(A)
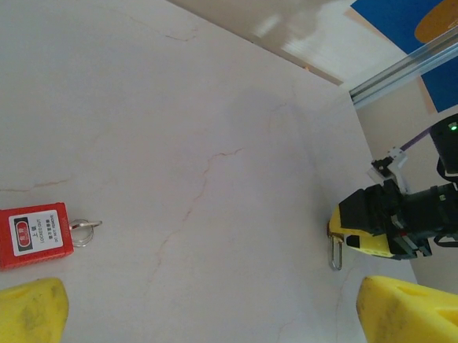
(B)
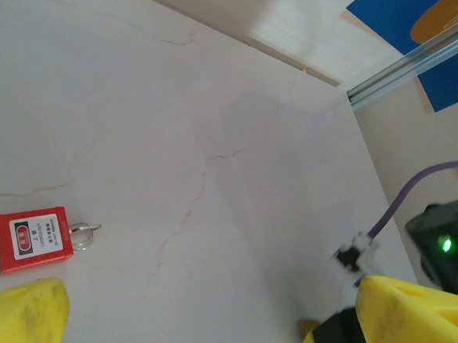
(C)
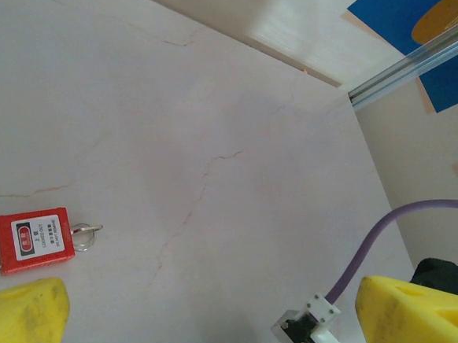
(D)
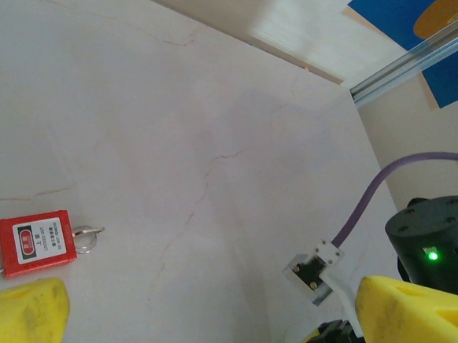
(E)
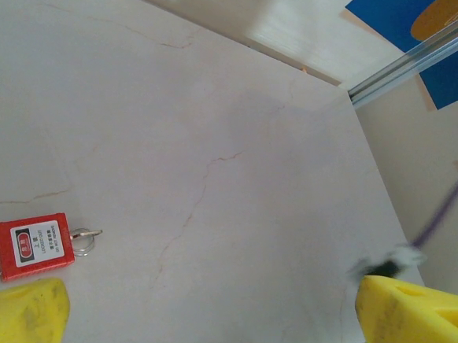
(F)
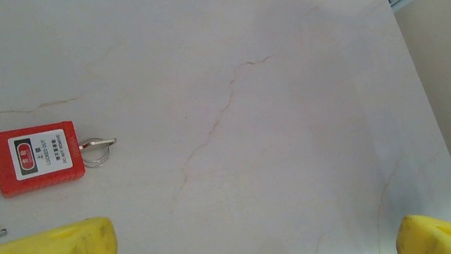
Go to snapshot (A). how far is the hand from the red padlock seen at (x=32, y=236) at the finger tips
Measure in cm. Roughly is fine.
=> 17
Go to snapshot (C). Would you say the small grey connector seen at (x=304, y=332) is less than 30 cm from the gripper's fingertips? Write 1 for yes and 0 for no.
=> 1
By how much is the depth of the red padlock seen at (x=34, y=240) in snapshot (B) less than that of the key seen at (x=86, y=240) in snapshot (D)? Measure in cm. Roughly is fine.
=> 4
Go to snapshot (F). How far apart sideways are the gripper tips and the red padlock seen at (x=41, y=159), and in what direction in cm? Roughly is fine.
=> left 14
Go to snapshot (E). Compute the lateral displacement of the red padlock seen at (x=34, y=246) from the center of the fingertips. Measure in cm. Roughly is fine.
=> left 12
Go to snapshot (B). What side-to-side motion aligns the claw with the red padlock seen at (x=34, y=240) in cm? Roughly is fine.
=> left 12
